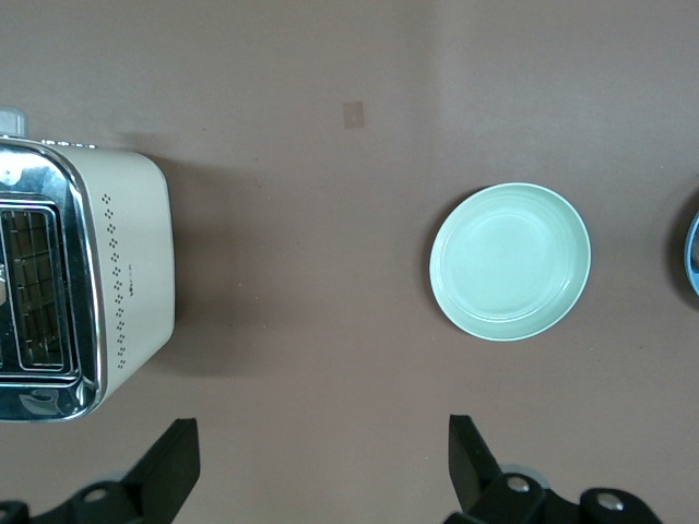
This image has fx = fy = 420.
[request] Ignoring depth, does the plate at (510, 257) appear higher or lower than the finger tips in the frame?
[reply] Higher.
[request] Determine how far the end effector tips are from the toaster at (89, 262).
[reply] ~11.3 inches.
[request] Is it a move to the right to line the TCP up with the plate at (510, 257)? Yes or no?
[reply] Yes.
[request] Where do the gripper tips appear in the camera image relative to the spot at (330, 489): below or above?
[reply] Above.
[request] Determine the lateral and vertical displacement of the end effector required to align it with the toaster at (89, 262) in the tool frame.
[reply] 8.3 inches to the left / 1.9 inches up.
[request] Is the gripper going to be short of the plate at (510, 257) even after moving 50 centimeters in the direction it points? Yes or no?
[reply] No.
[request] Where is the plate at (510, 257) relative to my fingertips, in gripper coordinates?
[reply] 8.2 inches to the right / 1.6 inches up / 14.6 inches forward.
